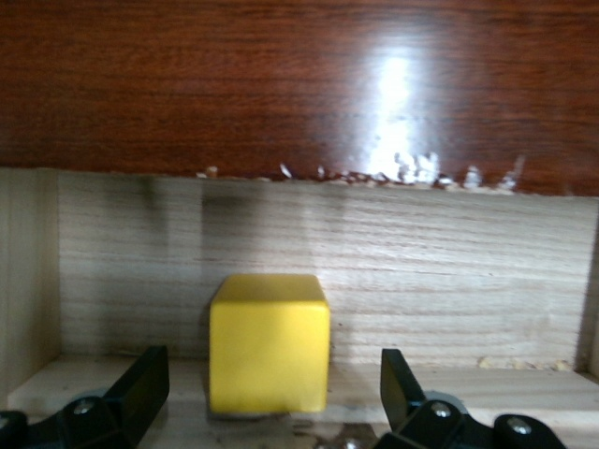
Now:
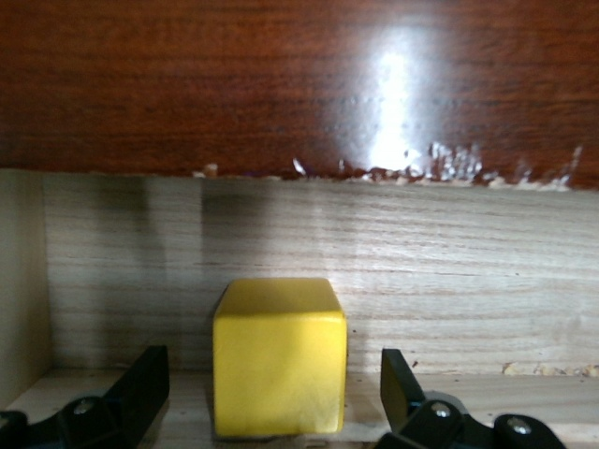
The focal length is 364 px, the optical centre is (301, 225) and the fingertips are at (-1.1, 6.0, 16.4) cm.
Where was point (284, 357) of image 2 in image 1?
[274, 341]
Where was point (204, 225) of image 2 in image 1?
[204, 224]
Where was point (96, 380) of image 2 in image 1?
[101, 365]
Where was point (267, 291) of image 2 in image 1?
[259, 284]
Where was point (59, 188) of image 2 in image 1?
[73, 188]
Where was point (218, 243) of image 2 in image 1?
[216, 241]
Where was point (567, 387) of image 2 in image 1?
[536, 379]
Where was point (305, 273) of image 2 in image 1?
[295, 270]
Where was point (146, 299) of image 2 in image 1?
[149, 291]
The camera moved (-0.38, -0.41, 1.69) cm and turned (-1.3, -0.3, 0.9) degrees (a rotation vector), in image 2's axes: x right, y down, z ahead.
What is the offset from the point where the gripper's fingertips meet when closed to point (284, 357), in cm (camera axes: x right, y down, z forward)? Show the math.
In image 1: (274, 341)
Lens distortion: small
With the camera's turn undone = (274, 341) rotated by (1.3, 0.3, -0.9) degrees = (278, 332)
Parallax in y = 332 - 357 = -25 px
Pixels from centre = 332 - 225 = 107 px
Depth = (focal length * move down - pixels from centre * move ahead) / parallax = (364 * (-0.41) - 107 * 1.69) / (-25) = (-149.24 - 180.83) / (-25) = -330.07 / (-25) = 13.2 cm
Right of the camera = (x - centre x) * depth / focal length = (284 - 301) * 13.2 / 364 = -0.6 cm
Down from the camera = (y - centre y) * depth / focal length = (357 - 225) * 13.2 / 364 = 4.8 cm
Offset = (right, down, depth) - fingertips = (-0.6, 4.8, 13.2) - (-1.1, 6.0, 16.4) = (0.5, -1.2, -3.2) cm
If I closed now, would that point be between the fingertips? maybe
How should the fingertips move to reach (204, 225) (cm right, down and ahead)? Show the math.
In image 1: (204, 224)
Lens distortion: small
With the camera's turn undone = (204, 224) rotated by (1.3, 0.3, -0.9) degrees = (206, 217)
Parallax in y = 217 - 225 = -8 px, too small to triangulate
Depth by eye ~ 17.5 cm
Right of the camera = (x - centre x) * depth / focal length = (204 - 301) * 17.5 / 364 = -4.7 cm
Down from the camera = (y - centre y) * depth / focal length = (225 - 225) * 17.5 / 364 = 0.0 cm
Offset = (right, down, depth) - fingertips = (-4.7, 0.0, 17.5) - (-1.1, 6.0, 16.4) = (-3.6, -6.0, 1.1) cm
If I closed now, would that point be between the fingertips? no
